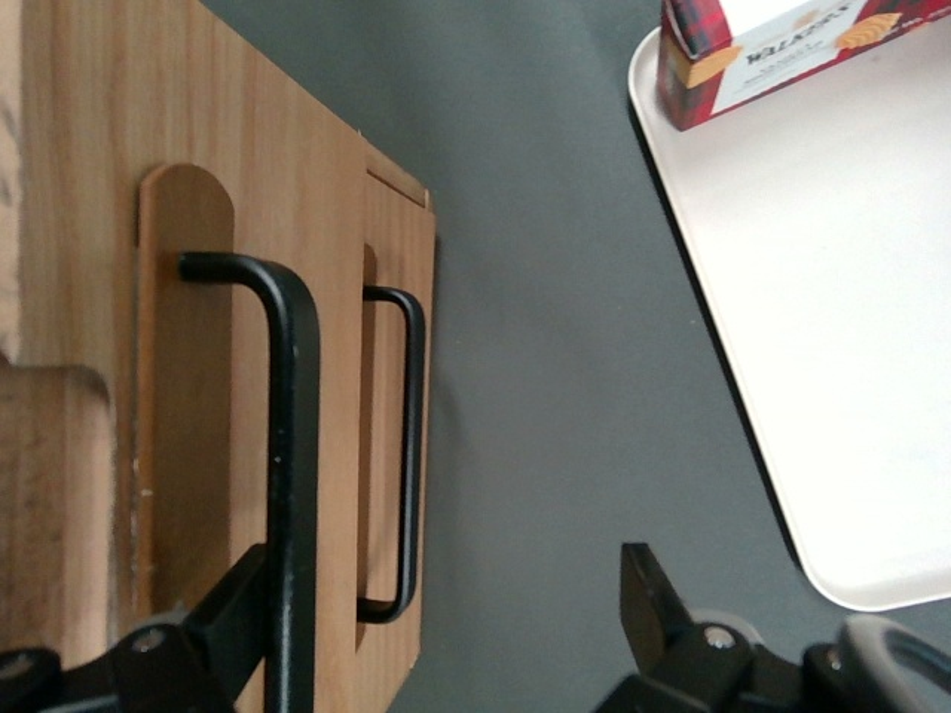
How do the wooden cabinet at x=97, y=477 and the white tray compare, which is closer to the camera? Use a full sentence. The wooden cabinet at x=97, y=477 and the white tray differ in depth, and the closer of them is the wooden cabinet.
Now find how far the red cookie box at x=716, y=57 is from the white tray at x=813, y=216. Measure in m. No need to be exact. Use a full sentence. The straight-line distance between the white tray at x=813, y=216 and the red cookie box at x=716, y=57 is 0.13 metres.
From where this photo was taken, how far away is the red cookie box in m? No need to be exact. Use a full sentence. Measured from the camera, the red cookie box is 0.28 metres away.
